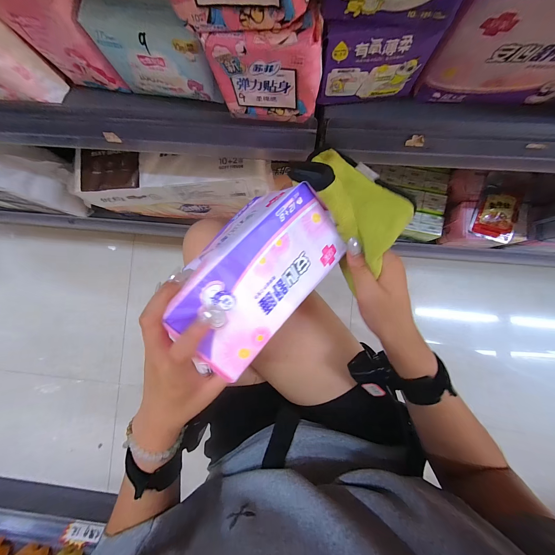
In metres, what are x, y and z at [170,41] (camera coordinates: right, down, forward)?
(-0.101, -0.222, 0.232)

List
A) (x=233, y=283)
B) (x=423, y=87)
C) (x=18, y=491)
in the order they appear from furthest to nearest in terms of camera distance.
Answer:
(x=18, y=491)
(x=423, y=87)
(x=233, y=283)

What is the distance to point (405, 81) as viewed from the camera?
0.259 meters

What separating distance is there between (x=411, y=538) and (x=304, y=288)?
0.216 m

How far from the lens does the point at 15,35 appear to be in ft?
0.835

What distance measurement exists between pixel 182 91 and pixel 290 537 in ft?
1.543

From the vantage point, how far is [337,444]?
0.338 metres

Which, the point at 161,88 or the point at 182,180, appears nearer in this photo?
the point at 161,88

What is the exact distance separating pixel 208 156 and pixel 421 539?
56.4 cm

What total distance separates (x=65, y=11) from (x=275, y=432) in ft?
1.686

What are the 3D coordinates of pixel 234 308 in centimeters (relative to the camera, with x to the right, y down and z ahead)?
(-3.4, 2.5, 19.7)

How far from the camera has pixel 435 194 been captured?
61.5cm

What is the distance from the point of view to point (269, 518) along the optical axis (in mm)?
253

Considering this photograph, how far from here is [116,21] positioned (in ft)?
0.726

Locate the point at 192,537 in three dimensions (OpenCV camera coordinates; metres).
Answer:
(-0.091, 0.277, 0.263)

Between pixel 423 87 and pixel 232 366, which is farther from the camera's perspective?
pixel 423 87

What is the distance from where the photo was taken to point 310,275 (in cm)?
22.5

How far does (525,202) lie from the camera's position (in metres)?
0.567

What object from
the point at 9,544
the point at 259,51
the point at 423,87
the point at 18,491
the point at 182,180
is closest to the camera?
the point at 259,51

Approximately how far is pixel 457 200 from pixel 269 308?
60.3cm

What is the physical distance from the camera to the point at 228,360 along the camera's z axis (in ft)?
0.669

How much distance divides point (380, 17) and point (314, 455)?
1.517 ft

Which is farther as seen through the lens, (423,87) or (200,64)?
(423,87)
